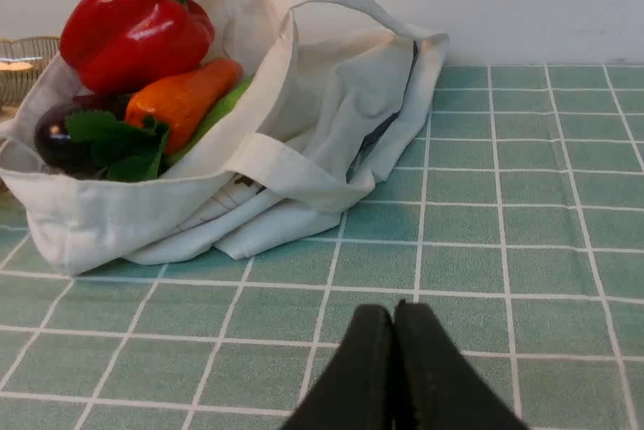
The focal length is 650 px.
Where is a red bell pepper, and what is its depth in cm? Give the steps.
Position in the image: (137, 37)
Endpoints: (61, 55), (197, 4)
Size in the image = √((197 - 61)² + (55 - 4)²) = 145 px
Real size ≈ 9.8 cm
Distance from the camera = focal length × real size / size in the image = 650 × 9.8 / 145 = 43.9 cm
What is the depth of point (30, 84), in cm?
52.5
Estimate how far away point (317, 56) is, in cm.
48.7
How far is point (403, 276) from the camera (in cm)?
35.3
